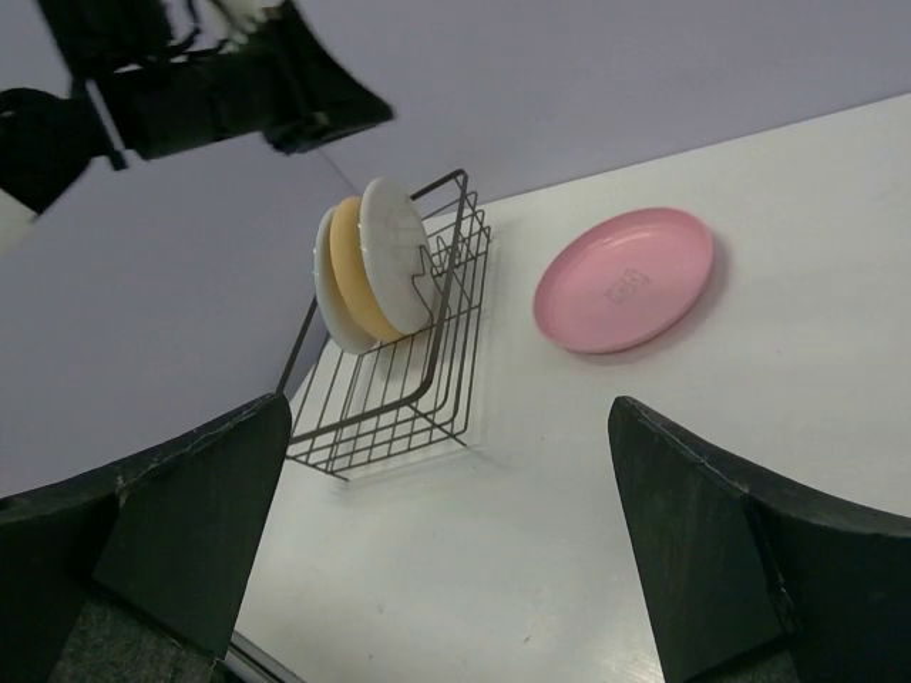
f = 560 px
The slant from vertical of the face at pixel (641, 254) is 87°.
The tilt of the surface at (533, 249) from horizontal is 0°.
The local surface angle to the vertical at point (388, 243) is 9°.
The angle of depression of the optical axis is 34°.
